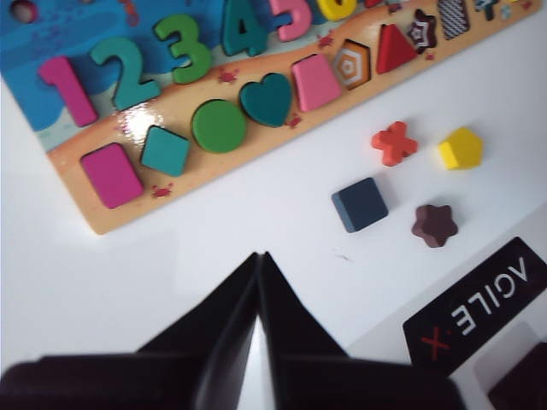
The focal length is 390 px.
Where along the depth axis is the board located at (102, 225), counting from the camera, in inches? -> I'd say 9.2in.
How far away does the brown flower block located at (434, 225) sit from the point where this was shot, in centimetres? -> The camera is 29.5cm from the brown flower block located at (434, 225).
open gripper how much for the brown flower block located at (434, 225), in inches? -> About 1.3in, judging by the image.
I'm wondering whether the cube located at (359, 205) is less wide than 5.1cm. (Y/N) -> Y
